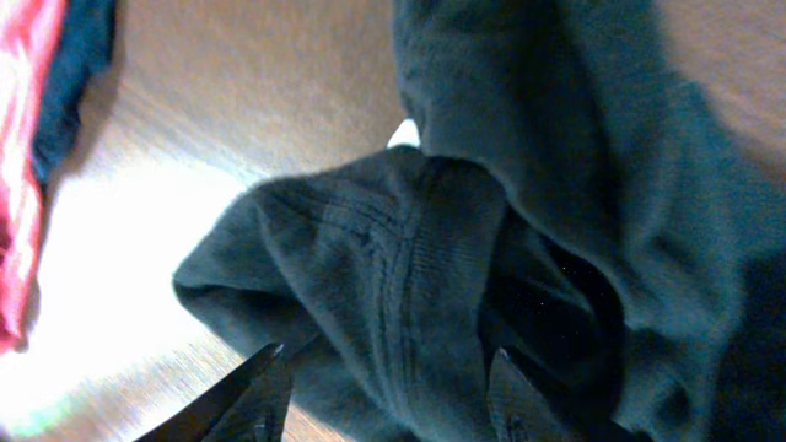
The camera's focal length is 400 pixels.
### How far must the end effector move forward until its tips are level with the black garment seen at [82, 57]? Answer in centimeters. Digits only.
22.4

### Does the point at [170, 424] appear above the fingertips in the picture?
no

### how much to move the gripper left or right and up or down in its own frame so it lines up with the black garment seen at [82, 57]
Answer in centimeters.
21.5 left, then 6.0 up

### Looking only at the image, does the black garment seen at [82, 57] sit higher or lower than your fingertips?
higher

